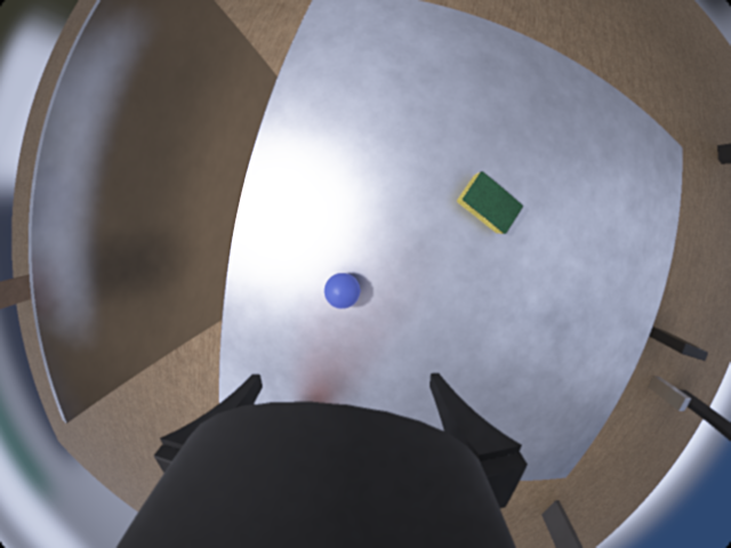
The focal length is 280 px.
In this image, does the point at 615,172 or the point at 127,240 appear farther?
the point at 127,240

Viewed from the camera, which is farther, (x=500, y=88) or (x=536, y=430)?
(x=536, y=430)

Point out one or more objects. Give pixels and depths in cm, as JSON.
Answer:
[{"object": "ball", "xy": [342, 290], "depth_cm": 40.8}, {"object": "sponge", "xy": [490, 203], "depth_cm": 38.6}]

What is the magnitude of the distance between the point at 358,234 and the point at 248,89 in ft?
2.364

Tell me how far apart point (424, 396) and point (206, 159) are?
827mm

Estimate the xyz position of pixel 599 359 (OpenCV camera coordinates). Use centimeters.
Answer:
(51.9, 18.9, 45.5)

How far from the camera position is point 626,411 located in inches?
49.38

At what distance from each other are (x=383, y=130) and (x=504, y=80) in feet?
0.825

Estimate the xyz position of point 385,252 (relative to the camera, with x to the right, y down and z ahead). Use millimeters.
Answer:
(32, -34, 450)

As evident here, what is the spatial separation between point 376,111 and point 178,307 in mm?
776

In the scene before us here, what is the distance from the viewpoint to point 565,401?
1.565 feet

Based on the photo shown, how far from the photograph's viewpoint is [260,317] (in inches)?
19.14

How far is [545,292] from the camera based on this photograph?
0.441m

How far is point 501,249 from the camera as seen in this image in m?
0.435

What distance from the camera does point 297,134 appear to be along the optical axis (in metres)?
0.425

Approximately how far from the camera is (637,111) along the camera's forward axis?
0.347 m

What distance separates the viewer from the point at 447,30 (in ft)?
1.206
